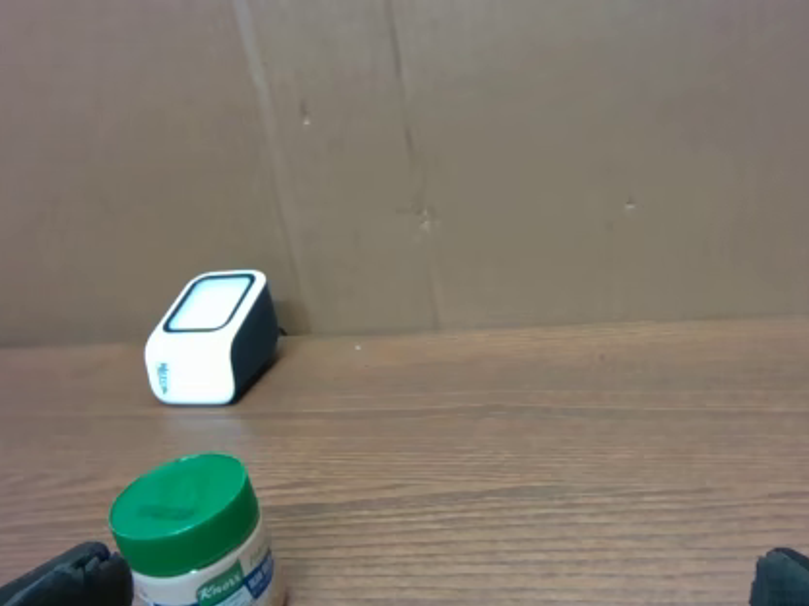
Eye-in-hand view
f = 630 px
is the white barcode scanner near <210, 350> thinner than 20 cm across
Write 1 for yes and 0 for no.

1

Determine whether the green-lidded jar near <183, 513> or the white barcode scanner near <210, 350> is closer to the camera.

The green-lidded jar

